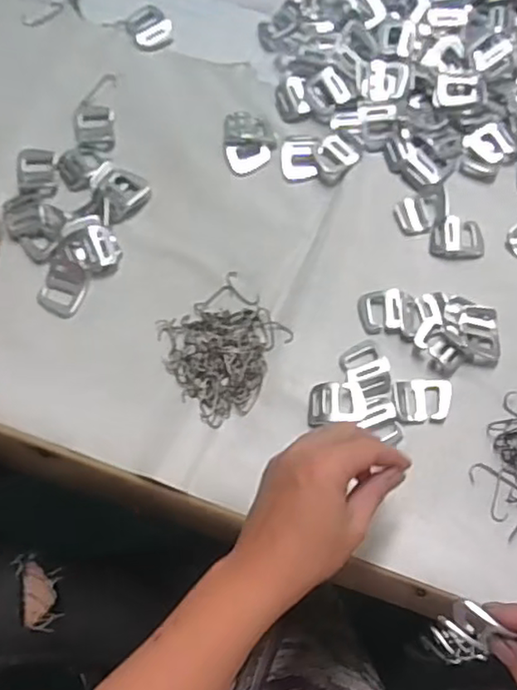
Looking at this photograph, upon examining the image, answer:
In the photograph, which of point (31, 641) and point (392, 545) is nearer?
point (392, 545)

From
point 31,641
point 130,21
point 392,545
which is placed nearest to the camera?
point 392,545

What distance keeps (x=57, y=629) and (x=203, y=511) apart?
0.272 meters

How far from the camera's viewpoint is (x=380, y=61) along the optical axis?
622 millimetres

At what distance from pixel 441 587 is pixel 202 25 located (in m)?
0.559

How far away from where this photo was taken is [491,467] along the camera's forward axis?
43.9cm

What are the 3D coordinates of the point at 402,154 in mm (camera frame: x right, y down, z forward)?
(131, -153, 585)

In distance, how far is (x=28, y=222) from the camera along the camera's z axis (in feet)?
1.961

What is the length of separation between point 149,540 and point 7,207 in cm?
32.3

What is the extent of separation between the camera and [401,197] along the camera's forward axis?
0.567 metres

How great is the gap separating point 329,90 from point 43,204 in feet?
0.872

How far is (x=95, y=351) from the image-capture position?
1.757ft

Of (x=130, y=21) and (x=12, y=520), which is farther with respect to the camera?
(x=130, y=21)

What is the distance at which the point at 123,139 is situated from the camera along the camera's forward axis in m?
0.635

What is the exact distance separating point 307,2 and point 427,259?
28.1 cm

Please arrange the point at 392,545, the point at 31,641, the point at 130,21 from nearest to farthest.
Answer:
the point at 392,545 < the point at 31,641 < the point at 130,21

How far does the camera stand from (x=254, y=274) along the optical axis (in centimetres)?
55.2

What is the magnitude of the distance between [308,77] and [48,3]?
0.263m

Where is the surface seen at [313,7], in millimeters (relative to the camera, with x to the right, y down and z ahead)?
(62, -289, 672)

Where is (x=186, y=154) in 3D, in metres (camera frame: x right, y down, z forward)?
(-0.054, -0.149, 0.621)

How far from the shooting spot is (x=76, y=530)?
0.638 meters

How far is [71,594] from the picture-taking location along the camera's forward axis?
618mm
